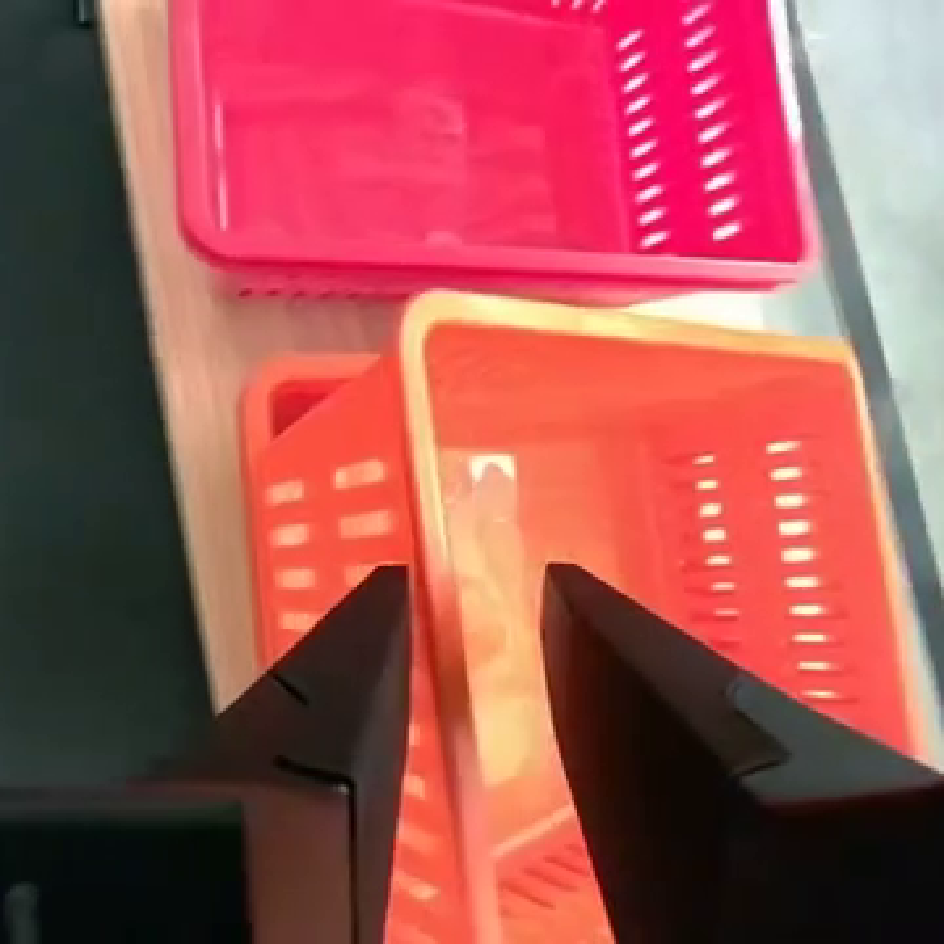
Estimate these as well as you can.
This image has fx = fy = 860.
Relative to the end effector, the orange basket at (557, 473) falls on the right.
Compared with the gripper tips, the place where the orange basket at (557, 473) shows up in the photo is higher.
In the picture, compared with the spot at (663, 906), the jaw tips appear higher.
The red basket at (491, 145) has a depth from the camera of 27.6 centimetres.
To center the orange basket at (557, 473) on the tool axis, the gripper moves 2.8 centimetres right and 2.7 centimetres down.
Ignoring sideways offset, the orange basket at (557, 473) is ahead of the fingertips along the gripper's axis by 12.4 centimetres.
